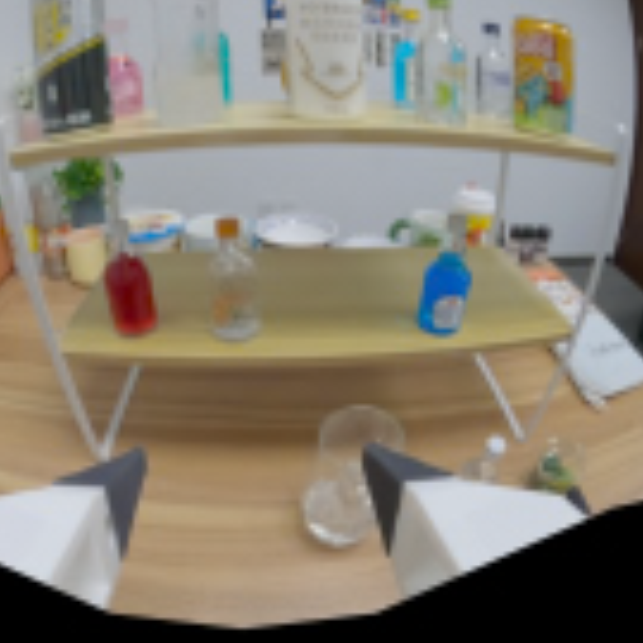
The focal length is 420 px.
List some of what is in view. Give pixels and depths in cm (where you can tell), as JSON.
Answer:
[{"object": "tall pale-blue bottle", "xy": [407, 69]}, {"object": "small potted plant", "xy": [83, 188], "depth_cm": 120.8}, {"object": "red bottle", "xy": [130, 292], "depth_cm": 30.0}, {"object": "clear empty glass", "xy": [350, 473]}, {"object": "white cap", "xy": [497, 450], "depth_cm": 31.7}, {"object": "blue bottle", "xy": [445, 292], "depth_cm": 32.5}]

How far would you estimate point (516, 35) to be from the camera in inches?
9.33

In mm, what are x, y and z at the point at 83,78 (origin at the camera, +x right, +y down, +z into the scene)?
(-150, -156, 203)

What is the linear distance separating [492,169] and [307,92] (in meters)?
2.26

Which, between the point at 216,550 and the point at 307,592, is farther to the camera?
the point at 216,550

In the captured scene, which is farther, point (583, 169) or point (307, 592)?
point (583, 169)

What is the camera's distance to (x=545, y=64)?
0.23 metres

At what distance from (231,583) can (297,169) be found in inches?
78.22

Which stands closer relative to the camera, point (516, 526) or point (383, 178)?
point (516, 526)

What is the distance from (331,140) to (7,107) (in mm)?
1423

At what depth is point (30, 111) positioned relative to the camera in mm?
1020

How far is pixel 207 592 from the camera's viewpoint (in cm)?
28.9

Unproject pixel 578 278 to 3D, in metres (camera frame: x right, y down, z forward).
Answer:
(1.748, -0.199, 2.383)

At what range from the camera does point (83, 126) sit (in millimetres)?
219

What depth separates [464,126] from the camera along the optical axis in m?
0.26

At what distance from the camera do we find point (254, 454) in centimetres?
42.6

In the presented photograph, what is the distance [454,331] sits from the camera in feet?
1.14

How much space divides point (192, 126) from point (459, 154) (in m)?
2.16
